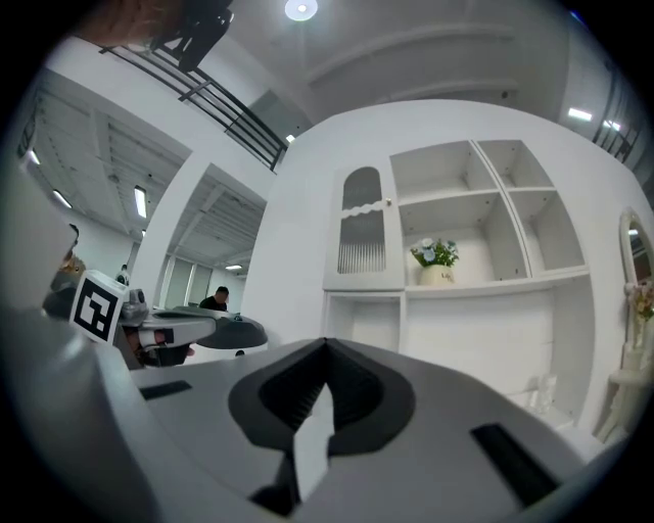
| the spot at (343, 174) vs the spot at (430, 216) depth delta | 7.1 in. |
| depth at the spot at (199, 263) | 181.5 in. |
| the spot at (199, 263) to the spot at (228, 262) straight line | 66.0 in. |
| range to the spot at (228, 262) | 164.8 in. |
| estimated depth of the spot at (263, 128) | 72.1 in. |
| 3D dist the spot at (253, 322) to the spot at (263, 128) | 107.0 in. |
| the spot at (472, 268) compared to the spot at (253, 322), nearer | The spot at (472, 268). |
